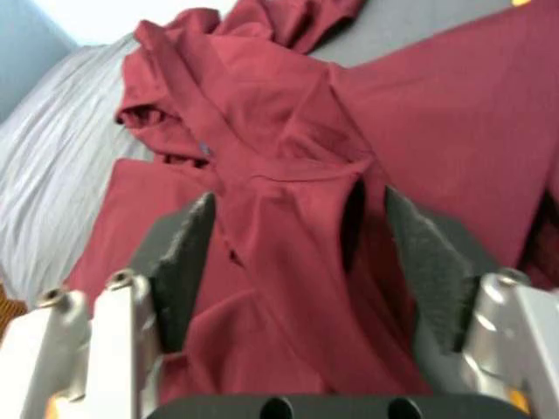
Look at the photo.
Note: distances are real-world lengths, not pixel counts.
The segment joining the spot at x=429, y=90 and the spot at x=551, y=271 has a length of 9.5 centimeters.
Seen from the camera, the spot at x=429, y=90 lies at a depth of 17.6 centimeters.
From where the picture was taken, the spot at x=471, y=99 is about 16.2 centimeters away.
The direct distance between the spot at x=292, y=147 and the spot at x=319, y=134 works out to 2.3 centimeters.
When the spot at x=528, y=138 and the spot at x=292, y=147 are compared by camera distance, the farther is the spot at x=292, y=147.
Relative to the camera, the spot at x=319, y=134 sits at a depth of 22.3 centimeters.
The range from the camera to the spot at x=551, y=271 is 13.2 centimeters.
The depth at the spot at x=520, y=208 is 13.3 centimeters.
